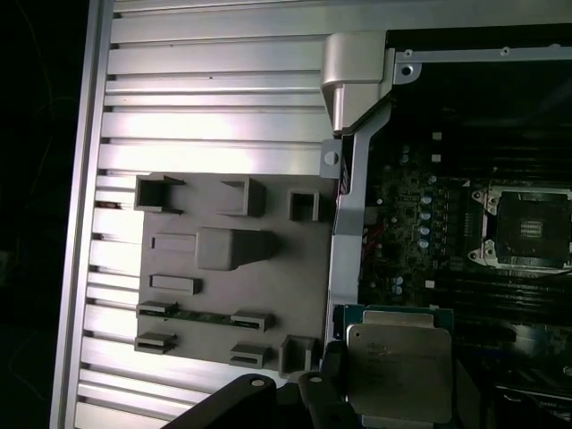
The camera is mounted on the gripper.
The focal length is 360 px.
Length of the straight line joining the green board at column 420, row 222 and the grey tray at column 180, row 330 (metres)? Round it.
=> Best guess: 0.24 m.
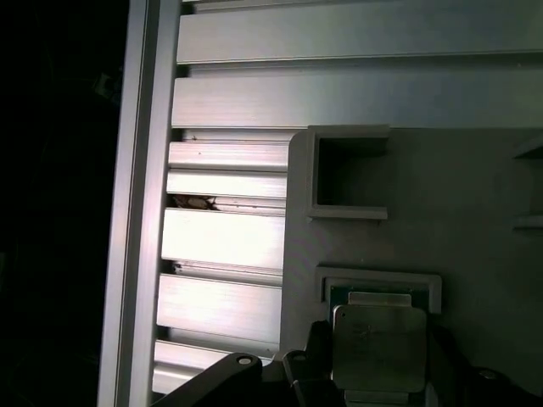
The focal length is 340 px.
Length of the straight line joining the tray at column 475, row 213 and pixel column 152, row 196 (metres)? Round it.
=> Best guess: 0.15 m.
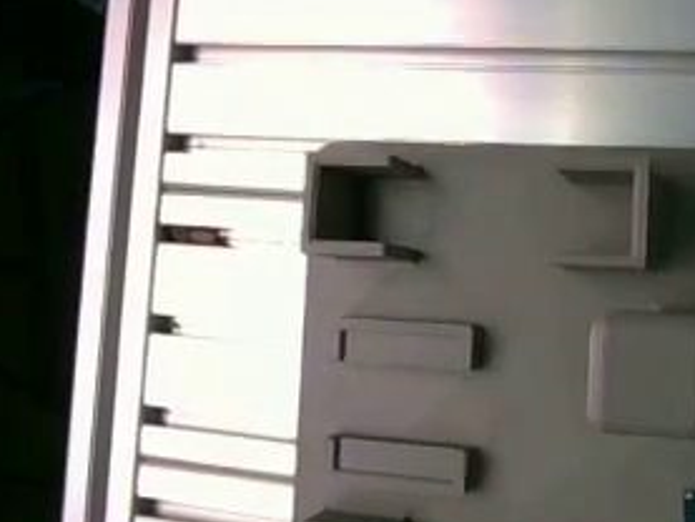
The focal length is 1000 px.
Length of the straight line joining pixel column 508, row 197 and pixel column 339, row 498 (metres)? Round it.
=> Best guess: 0.12 m.
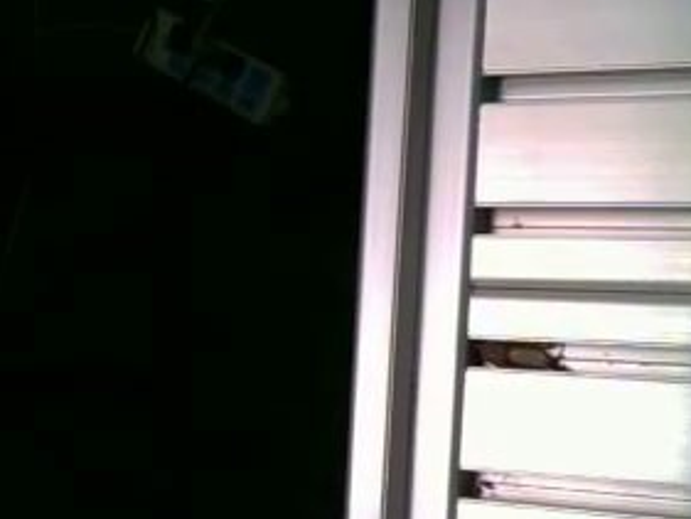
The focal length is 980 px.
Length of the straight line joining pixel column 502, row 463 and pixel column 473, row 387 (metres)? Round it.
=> Best guess: 0.02 m.
